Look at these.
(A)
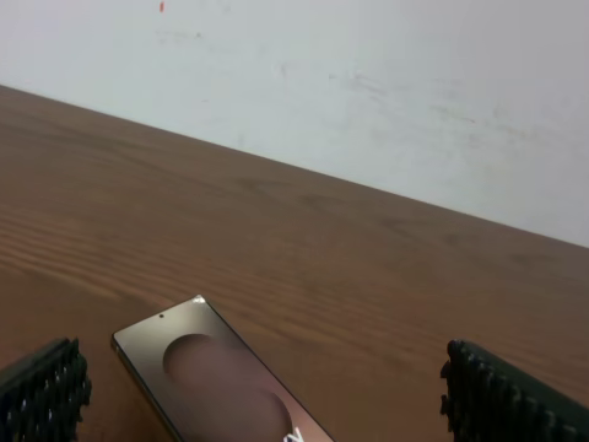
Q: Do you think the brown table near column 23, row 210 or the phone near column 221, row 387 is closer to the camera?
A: phone
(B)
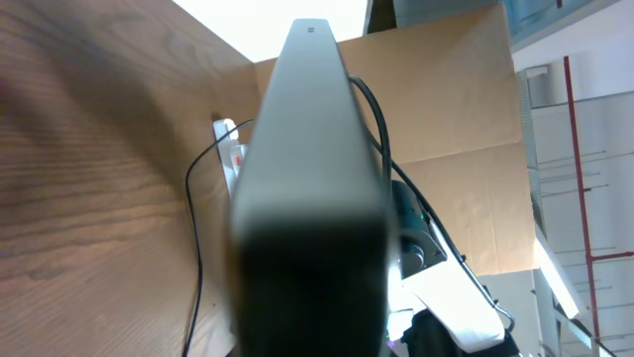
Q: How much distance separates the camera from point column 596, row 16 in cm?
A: 217.1
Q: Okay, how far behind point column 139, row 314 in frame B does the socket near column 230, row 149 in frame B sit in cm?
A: 29.2
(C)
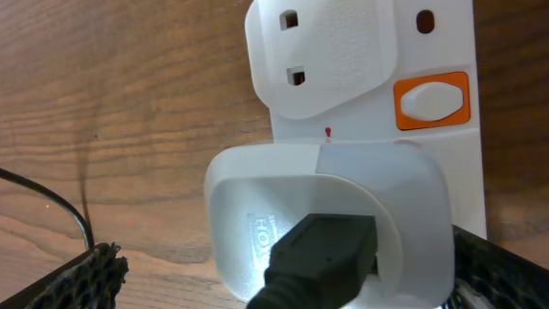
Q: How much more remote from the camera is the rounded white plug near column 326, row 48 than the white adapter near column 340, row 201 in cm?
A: 2.5
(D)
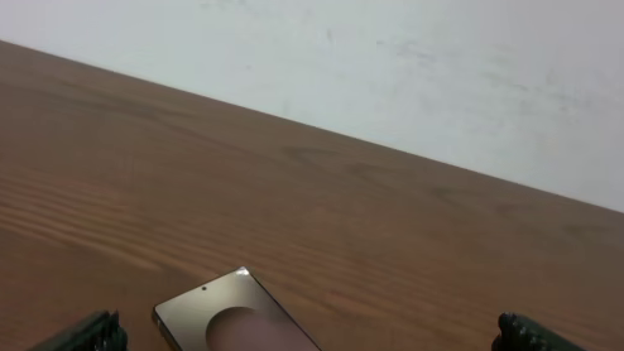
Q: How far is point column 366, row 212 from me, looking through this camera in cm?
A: 45.2
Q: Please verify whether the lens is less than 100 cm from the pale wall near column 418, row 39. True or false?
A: true
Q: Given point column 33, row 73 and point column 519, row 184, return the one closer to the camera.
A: point column 33, row 73
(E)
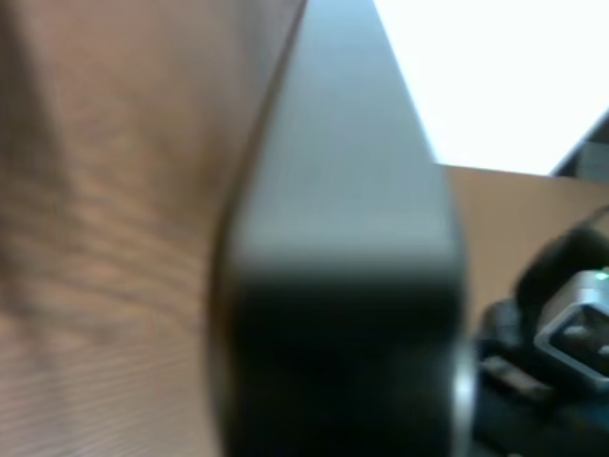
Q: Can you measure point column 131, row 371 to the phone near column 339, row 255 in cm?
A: 25.3
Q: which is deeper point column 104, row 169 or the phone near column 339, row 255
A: point column 104, row 169
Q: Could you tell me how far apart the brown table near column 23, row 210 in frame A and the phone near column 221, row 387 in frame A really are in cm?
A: 24.9
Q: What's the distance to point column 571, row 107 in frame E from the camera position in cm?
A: 71.0
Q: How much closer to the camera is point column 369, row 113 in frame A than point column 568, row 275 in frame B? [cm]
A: 251.2
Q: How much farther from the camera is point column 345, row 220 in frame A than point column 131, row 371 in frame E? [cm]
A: 24.4
